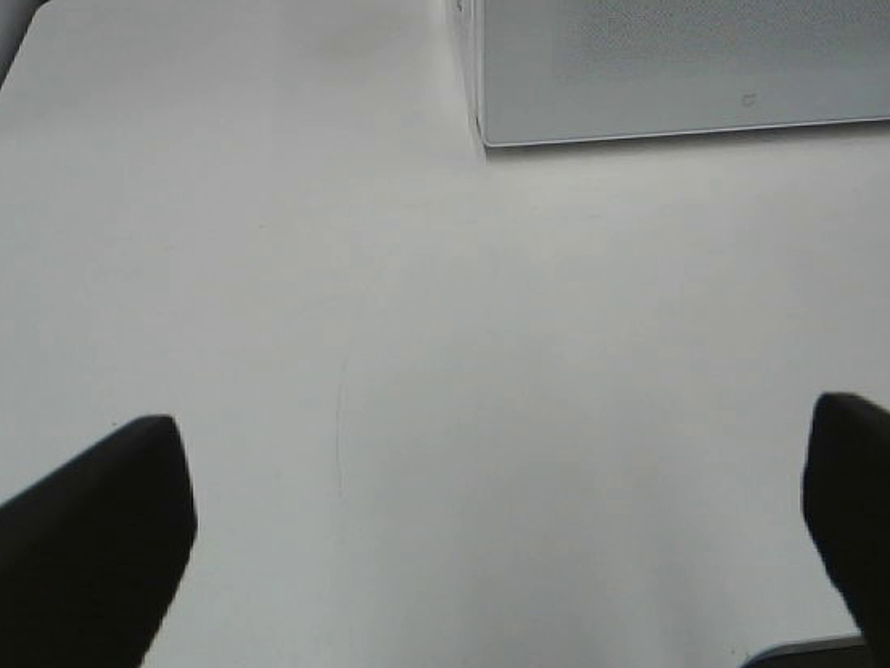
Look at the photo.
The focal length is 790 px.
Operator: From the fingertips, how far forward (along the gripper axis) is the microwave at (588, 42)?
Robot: approximately 384 mm
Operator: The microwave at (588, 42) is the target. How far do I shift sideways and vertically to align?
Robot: 56 mm right; 47 mm up
